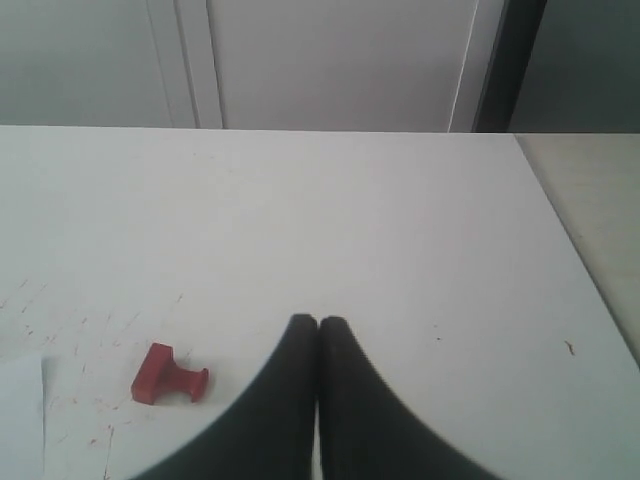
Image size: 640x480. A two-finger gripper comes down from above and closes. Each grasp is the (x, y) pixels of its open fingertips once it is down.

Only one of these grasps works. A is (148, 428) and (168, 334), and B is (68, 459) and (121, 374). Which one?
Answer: A

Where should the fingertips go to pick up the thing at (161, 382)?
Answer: [[143, 420], [183, 343]]

